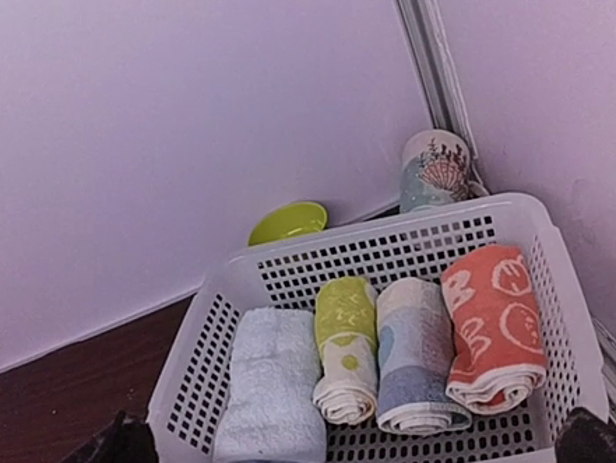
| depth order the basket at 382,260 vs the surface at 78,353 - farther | surface at 78,353 |
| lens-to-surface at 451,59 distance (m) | 0.527 |
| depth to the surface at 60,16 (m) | 0.468 |
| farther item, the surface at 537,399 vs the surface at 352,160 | surface at 352,160 |
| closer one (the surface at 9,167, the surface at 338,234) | surface at 338,234 |
